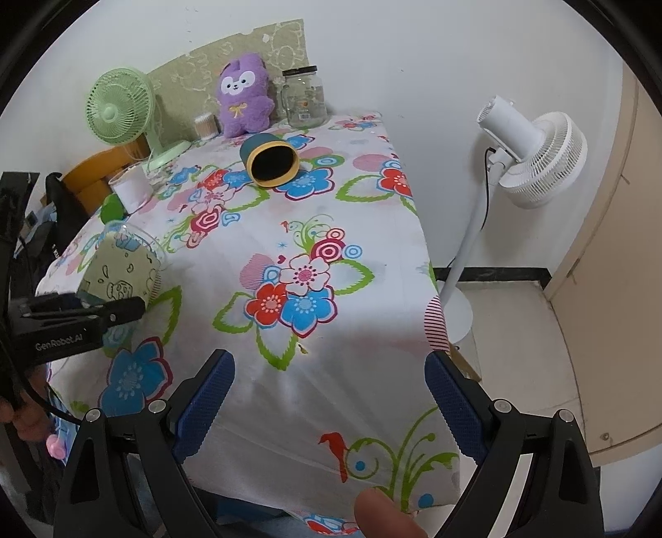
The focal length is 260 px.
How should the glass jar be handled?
Grip it gently but firmly around the body and keep it upright, since glass can break.

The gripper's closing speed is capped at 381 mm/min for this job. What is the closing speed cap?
The closing speed is capped at 381 mm/min.

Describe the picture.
Black grippers are held around a table with a floral cloth, which holds a plush toy, a glass jar, a small fan and several containers, while a white fan stands on the floor to the right.

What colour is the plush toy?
The plush toy is purple.

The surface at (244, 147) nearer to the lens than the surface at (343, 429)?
nope

